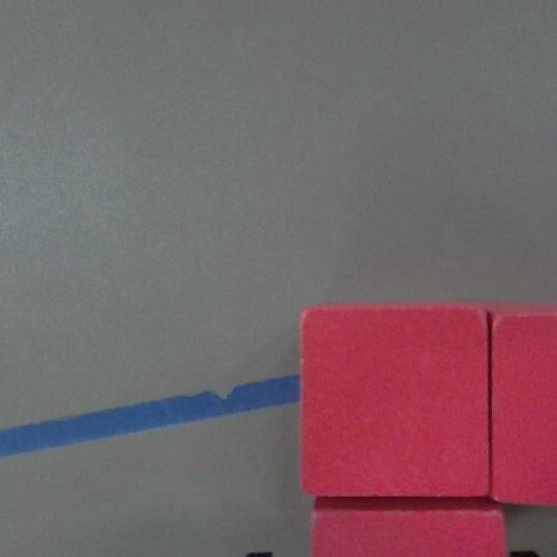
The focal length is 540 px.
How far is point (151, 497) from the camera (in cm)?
19.5
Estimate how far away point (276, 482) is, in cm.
19.4
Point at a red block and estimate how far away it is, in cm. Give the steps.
Position in the image: (371, 527)
Edge pixels: (312, 527), (503, 527)
Size in pixels = 503 - 312 = 191 px
Real size ≈ 5.0 cm
Distance from the camera = focal length · real size / size in pixels = 540 · 5.0 / 191 = 14.1 cm
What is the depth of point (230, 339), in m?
0.194
